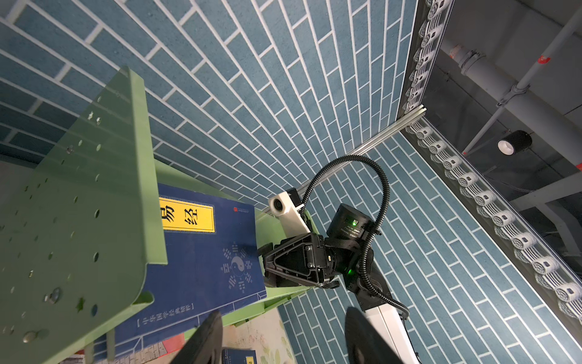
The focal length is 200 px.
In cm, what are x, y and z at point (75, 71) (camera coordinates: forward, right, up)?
(33.0, -33.4, 19.3)

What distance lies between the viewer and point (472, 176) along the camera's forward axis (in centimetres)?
75.2

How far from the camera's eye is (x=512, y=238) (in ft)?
2.209

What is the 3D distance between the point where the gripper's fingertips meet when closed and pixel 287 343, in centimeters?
89.7

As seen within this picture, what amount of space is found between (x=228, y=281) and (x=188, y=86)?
1.227ft

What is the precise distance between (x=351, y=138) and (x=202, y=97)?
0.617 m

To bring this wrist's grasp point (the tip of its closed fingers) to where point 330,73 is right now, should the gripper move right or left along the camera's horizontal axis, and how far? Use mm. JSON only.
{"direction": "right", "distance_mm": 126}

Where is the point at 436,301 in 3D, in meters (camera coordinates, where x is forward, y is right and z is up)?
(0.728, 0.549, -0.338)

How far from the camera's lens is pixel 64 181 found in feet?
0.608

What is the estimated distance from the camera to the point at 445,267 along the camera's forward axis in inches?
28.94

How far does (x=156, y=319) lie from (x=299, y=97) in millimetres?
548

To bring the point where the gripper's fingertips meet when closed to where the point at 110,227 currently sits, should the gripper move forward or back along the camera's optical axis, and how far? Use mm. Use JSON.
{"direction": "forward", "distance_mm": 38}

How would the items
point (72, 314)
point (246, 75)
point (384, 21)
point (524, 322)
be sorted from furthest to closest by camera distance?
point (524, 322), point (384, 21), point (246, 75), point (72, 314)

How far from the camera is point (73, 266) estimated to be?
141 mm

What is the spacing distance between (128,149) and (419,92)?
0.961 metres

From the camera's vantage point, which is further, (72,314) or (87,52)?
(87,52)

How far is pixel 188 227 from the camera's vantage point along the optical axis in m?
0.233

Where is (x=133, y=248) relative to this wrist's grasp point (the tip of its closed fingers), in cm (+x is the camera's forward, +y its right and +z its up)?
(2.3, -8.5, 2.5)

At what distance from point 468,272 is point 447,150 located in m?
0.425

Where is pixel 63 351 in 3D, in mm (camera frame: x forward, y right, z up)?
(125, -135, -87)

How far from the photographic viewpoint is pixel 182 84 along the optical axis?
16.14 inches

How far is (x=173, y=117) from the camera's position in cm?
45.8

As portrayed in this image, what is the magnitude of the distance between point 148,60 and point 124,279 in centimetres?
39.0

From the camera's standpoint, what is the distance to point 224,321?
0.442 meters

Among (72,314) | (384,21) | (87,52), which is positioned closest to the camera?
(72,314)

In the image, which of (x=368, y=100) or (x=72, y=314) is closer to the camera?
(x=72, y=314)
